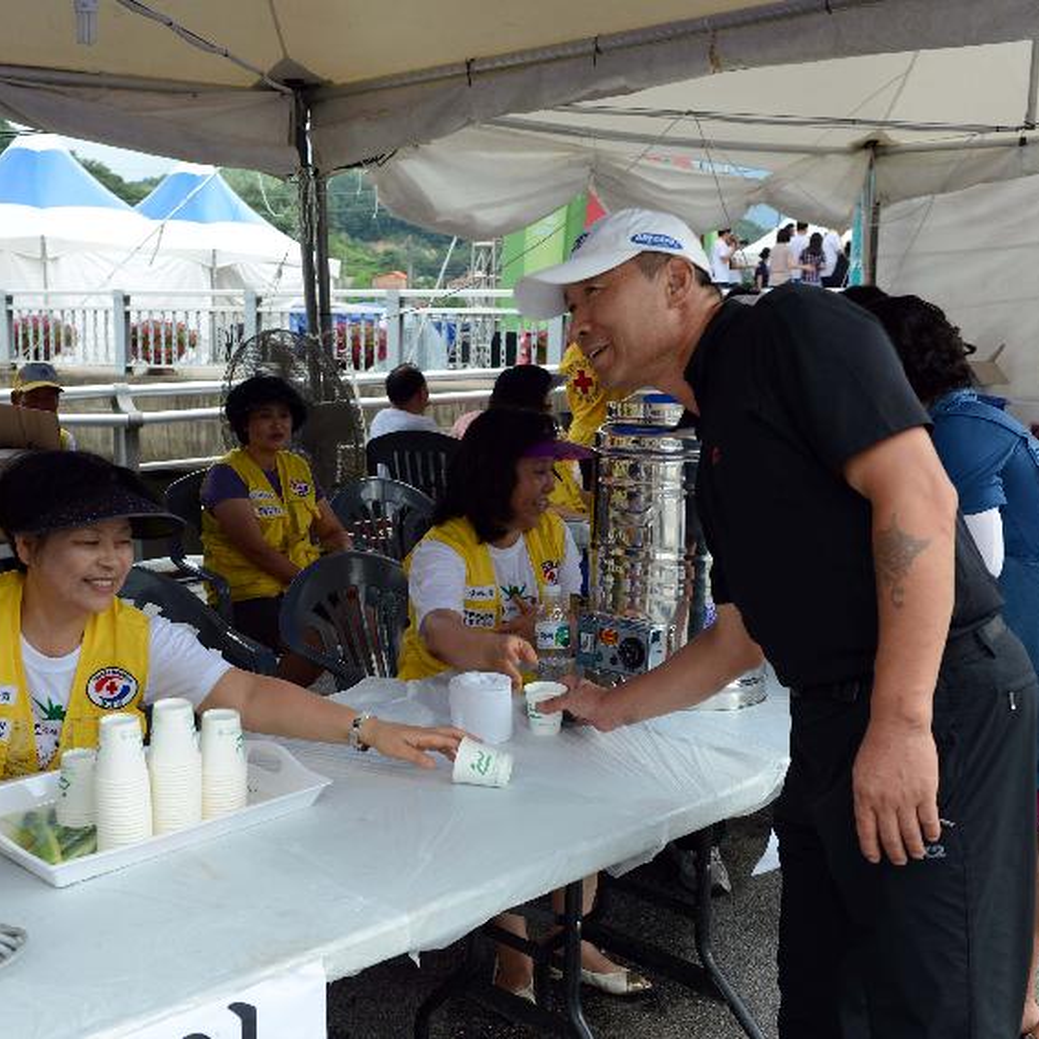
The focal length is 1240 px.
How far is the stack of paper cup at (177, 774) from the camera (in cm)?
182.1
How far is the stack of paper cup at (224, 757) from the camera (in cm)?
189.0
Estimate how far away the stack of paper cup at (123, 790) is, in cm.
176.7
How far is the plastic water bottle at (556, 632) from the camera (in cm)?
292.6
